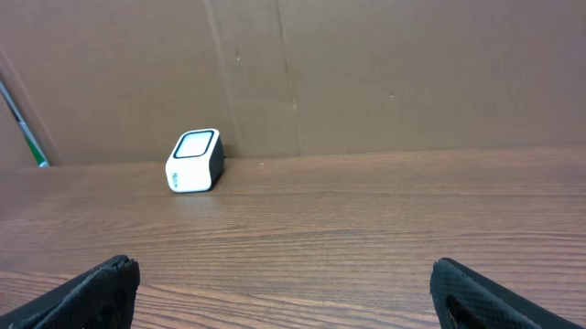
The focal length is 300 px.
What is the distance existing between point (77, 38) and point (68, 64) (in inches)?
3.37

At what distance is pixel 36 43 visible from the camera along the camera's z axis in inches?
29.68

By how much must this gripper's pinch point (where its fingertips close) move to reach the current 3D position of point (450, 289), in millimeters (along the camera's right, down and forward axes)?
(46, 1, -10)

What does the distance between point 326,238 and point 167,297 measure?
0.678 feet

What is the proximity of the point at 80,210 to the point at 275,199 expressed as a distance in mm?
396

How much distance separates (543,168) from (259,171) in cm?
49.4

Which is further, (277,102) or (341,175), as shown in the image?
(277,102)

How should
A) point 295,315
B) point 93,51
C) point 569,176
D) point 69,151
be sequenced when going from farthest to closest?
point 69,151 > point 93,51 > point 569,176 > point 295,315

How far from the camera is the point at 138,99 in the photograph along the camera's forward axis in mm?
731

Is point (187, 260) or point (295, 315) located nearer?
point (295, 315)

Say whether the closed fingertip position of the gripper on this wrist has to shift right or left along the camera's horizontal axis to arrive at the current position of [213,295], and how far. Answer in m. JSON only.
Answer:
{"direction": "left", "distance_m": 0.087}

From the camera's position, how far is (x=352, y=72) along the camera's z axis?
1.861 ft

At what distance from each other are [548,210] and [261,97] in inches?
20.19

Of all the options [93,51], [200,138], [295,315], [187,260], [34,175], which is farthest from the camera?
[34,175]

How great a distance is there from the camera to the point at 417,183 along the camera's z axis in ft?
1.609

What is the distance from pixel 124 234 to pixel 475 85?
2.144ft

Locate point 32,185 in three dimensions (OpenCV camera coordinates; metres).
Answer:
(-0.659, 0.058, 0.751)

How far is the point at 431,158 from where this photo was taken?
560 millimetres

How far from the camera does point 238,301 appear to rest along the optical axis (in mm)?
324

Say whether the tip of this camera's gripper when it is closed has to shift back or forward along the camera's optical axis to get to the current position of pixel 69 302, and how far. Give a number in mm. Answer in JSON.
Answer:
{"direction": "back", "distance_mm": 32}

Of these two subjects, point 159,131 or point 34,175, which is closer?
point 159,131

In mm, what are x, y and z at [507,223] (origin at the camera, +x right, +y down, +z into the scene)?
(274, 76, 371)

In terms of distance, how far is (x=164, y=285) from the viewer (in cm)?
36.1

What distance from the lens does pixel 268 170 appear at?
623mm

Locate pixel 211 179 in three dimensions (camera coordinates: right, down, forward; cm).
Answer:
(-15.2, 3.2, 57.6)

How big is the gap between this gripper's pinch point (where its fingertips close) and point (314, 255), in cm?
29.1

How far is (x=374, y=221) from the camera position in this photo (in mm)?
414
